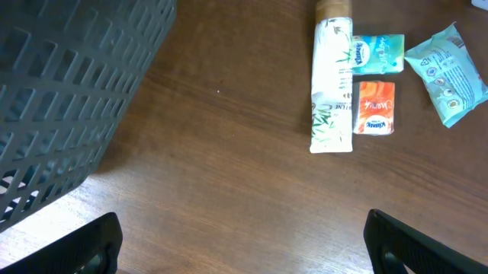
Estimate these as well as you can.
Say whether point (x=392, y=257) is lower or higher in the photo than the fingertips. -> Lower.
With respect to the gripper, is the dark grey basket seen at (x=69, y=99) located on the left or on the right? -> Left.
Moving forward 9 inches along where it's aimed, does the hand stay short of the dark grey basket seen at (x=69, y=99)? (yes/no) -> No.
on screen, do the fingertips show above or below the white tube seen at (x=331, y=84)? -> Below.
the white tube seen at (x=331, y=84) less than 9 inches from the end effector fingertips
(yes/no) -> No.
